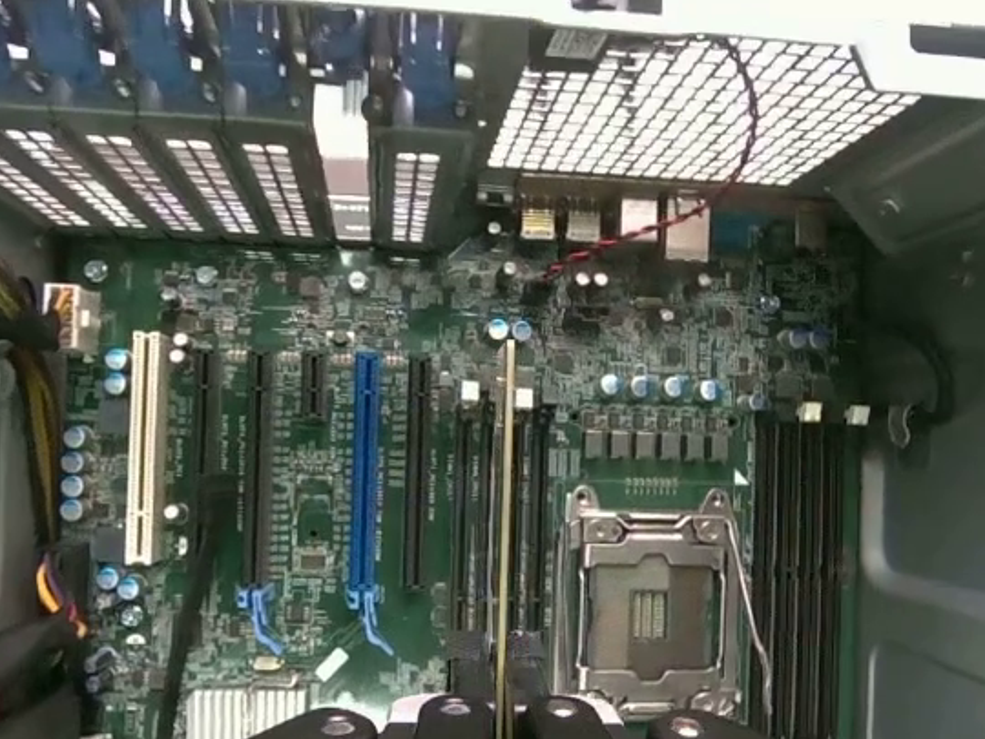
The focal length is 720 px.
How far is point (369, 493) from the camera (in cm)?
27.7
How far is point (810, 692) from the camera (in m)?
0.30
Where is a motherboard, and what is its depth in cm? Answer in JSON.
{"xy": [332, 391], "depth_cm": 28.5}
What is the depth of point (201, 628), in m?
0.28
